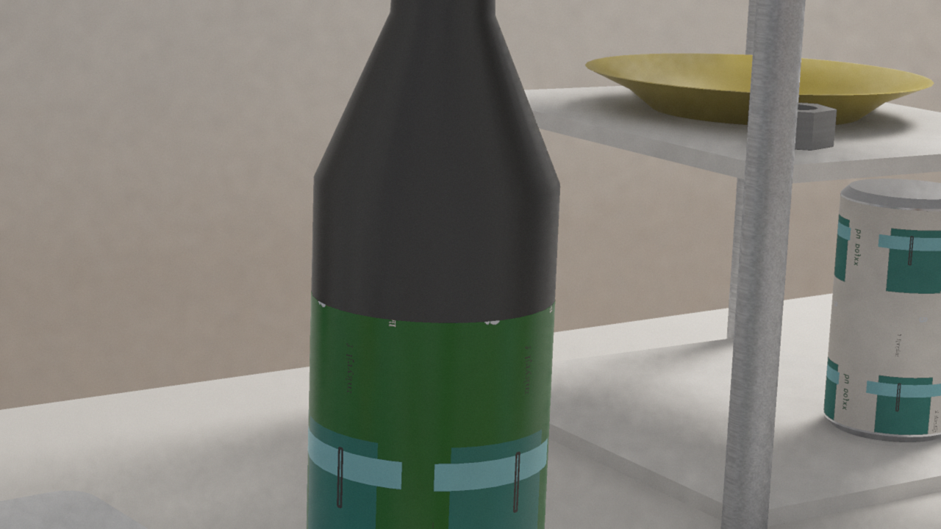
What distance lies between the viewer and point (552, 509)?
2.860ft

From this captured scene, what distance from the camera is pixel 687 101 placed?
3.078ft

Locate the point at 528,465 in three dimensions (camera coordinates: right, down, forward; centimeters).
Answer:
(1.8, 6.2, 59.8)

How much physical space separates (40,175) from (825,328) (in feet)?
1.640

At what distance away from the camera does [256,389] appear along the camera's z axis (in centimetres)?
104.4

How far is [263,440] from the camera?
95.6cm

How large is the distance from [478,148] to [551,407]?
0.446m

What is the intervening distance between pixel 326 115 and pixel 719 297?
1.337 feet

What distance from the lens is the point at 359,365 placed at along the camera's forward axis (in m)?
0.581

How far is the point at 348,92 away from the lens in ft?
4.385

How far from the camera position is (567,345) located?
1.159m

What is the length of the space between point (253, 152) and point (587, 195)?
29.1 centimetres

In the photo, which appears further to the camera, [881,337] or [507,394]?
[881,337]

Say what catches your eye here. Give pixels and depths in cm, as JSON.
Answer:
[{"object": "can", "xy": [886, 312], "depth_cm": 94.9}]

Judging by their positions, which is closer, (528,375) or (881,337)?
(528,375)

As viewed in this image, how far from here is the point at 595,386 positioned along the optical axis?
3.426 feet

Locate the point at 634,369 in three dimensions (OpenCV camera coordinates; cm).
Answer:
(9.1, 5.8, 108.1)

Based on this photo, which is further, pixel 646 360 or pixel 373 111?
pixel 646 360
